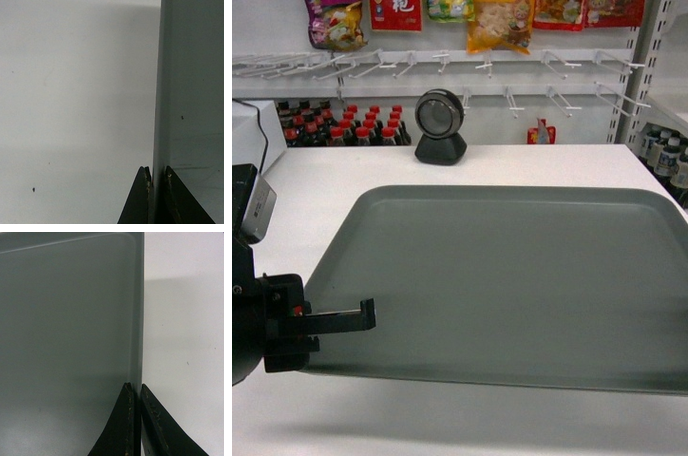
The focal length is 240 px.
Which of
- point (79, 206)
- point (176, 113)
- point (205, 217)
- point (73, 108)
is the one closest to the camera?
point (205, 217)

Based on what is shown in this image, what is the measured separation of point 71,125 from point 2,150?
0.195 ft

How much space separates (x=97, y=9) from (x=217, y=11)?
16.2cm

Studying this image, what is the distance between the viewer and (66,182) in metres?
0.195

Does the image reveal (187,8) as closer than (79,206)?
Yes

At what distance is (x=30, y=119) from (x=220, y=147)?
0.164m

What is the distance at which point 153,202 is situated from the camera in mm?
80

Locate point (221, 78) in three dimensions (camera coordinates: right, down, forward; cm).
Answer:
(5.5, -1.7, 11.8)

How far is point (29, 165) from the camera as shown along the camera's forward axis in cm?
20.1

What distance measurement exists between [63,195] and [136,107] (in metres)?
0.098

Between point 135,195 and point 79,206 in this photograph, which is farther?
point 79,206

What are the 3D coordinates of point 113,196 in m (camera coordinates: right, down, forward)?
(0.001, 0.067, 0.187)

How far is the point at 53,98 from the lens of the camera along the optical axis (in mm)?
224

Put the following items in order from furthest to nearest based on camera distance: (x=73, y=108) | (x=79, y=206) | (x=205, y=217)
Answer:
(x=73, y=108)
(x=79, y=206)
(x=205, y=217)

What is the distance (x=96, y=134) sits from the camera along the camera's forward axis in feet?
0.687

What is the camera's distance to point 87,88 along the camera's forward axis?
0.746 feet

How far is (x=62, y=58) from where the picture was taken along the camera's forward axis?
24.2 centimetres

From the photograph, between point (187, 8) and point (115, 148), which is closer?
point (187, 8)

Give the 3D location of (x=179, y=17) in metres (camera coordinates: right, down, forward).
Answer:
(0.038, -0.054, 0.136)

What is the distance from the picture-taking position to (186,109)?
117mm

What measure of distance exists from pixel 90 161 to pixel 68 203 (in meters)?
0.037

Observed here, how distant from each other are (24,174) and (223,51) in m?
0.172

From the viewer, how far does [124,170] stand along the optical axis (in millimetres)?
195
